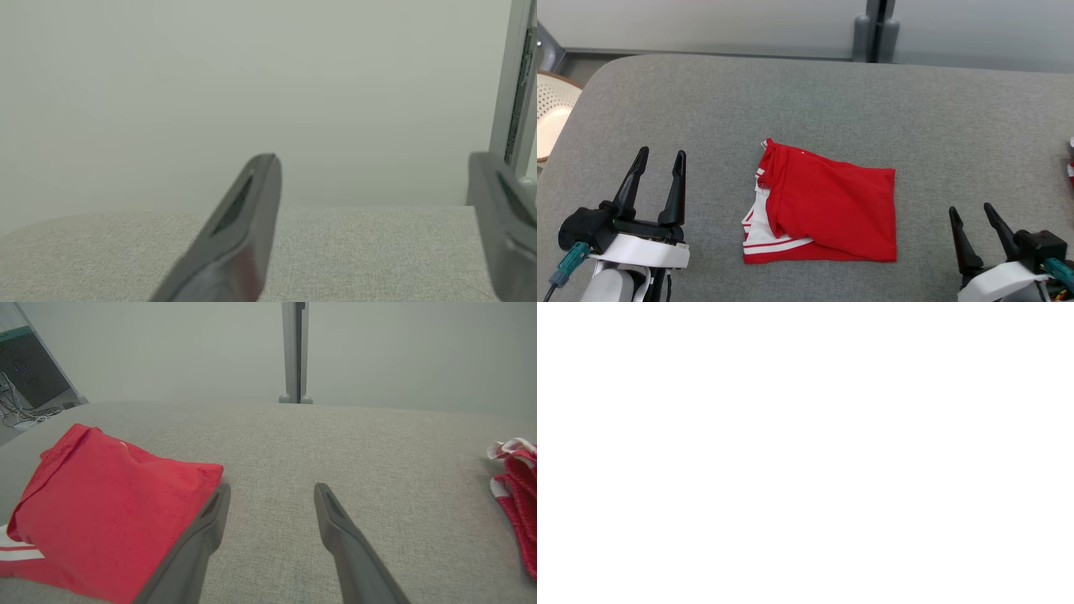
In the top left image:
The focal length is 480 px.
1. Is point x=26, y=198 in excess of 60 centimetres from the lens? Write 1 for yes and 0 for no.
1
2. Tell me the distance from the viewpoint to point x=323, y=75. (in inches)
Around 28.1 inches
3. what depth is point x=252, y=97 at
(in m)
Around 0.746 metres
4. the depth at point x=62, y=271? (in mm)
Around 408 millimetres
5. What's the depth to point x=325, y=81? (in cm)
Around 71.7 centimetres
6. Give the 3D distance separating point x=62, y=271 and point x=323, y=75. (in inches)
Around 17.2 inches
